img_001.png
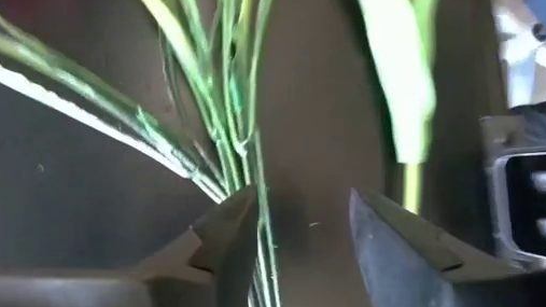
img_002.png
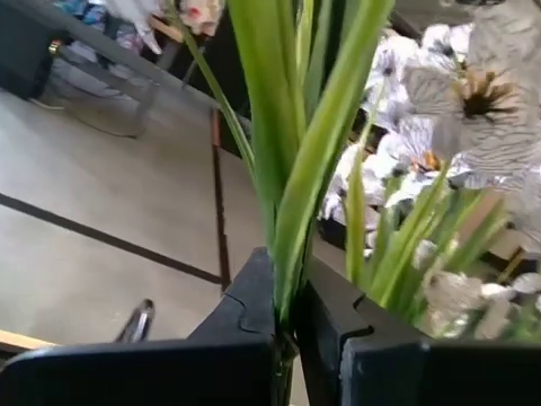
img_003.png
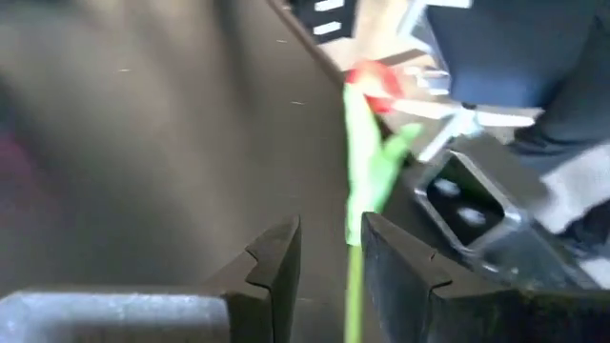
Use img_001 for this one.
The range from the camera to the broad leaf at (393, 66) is six inches.
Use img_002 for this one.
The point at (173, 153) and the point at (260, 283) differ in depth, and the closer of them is the point at (260, 283).
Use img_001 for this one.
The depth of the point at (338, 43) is six inches.
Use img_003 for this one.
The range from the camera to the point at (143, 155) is eight inches.
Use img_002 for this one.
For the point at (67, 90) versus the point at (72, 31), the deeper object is the point at (67, 90).
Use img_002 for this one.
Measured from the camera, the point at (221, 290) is seventy-six inches away.
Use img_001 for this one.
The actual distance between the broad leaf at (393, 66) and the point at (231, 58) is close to three inches.
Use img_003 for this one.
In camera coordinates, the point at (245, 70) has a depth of ten inches.
